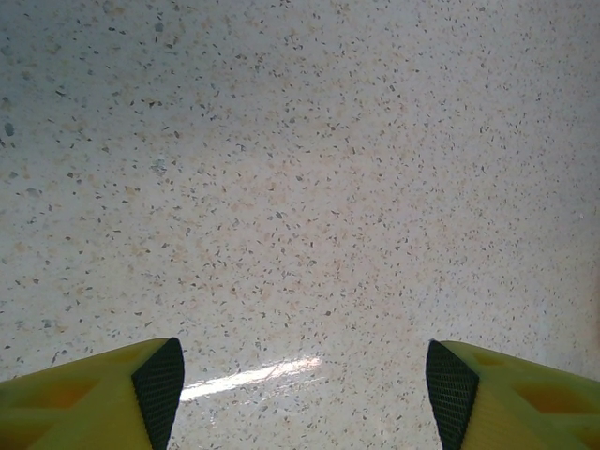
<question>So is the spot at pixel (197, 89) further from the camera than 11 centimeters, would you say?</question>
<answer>yep</answer>
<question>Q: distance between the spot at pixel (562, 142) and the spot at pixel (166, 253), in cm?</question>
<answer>38.0</answer>
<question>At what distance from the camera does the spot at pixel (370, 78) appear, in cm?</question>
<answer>24.7</answer>
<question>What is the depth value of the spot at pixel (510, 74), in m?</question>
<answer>0.314</answer>
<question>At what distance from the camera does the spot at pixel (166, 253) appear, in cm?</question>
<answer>19.3</answer>
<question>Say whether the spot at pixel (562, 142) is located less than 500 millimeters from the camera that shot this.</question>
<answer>yep</answer>
